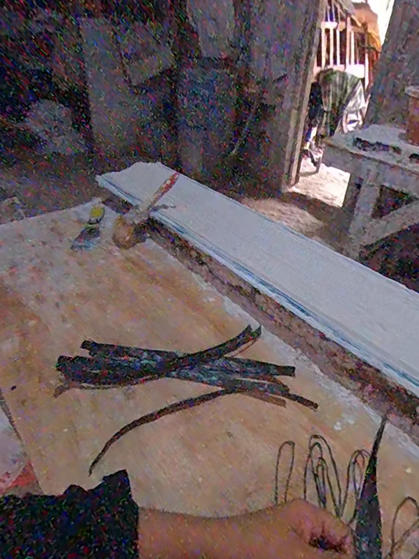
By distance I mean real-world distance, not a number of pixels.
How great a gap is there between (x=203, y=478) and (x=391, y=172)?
121.4cm

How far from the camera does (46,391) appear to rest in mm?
450

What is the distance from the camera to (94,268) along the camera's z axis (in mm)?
668

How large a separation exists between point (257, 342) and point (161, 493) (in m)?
0.24

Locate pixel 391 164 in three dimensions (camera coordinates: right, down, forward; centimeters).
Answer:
(63.6, -40.2, 120.9)

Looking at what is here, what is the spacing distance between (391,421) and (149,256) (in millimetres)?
499

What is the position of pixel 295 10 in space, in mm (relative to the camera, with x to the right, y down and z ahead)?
(507, -1597, 2049)

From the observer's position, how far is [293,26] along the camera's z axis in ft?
6.73

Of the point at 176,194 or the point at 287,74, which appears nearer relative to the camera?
the point at 176,194

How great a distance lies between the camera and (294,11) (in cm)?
205.4

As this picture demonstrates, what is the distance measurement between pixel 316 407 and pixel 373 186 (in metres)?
1.08

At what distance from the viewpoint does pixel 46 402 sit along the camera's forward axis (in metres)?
0.44

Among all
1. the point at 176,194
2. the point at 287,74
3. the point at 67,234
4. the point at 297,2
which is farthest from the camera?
the point at 287,74

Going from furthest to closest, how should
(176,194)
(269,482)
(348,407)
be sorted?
1. (176,194)
2. (348,407)
3. (269,482)

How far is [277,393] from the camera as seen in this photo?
1.531 ft

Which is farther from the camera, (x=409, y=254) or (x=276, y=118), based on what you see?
(x=276, y=118)

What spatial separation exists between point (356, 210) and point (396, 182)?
0.18 metres

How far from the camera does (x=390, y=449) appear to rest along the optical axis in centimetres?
40.7

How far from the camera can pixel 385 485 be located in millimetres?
378

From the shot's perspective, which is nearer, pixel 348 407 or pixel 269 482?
pixel 269 482

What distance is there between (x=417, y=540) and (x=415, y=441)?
10.7cm

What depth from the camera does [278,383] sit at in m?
0.48

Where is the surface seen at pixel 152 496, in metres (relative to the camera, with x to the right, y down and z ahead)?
(-0.060, 0.228, 0.361)
